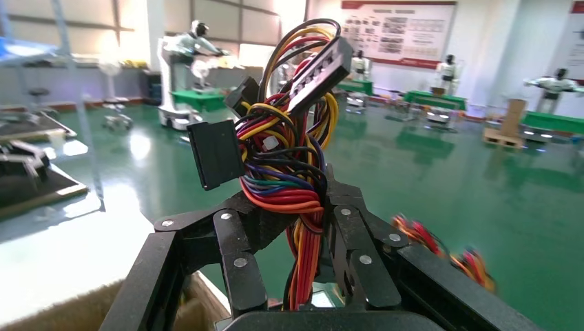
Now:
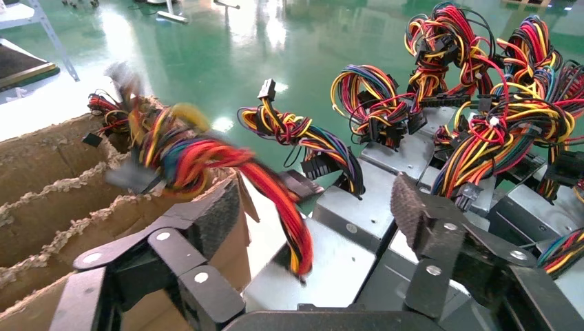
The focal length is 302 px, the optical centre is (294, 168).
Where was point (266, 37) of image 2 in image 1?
hidden
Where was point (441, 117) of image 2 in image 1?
hidden
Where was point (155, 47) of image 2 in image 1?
[173, 166]
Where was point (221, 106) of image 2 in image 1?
hidden
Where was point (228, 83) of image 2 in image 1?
hidden
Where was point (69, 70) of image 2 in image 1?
[97, 192]
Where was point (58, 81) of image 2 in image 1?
[85, 201]
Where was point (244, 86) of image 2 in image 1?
hidden
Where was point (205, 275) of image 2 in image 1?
on the gripper
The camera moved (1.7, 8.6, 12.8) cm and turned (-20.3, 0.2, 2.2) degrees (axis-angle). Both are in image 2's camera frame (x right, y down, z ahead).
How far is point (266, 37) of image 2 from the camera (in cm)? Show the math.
In image 1: hidden, so can't triangulate
Estimated depth ≈ 308.7 cm
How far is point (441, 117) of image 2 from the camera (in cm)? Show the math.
In image 1: hidden, so can't triangulate
Estimated depth ≈ 34.3 cm
